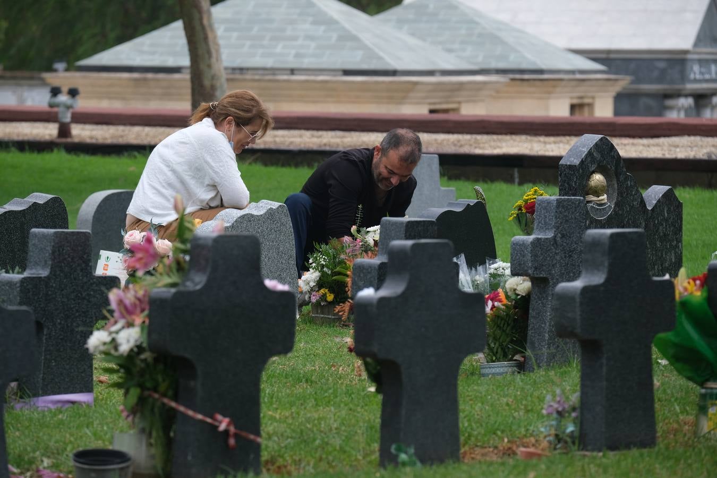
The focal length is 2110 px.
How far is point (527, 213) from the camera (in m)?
13.330
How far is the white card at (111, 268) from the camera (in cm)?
1212.3
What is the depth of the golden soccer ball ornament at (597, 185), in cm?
1163.7
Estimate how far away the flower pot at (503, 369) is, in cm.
1086.3
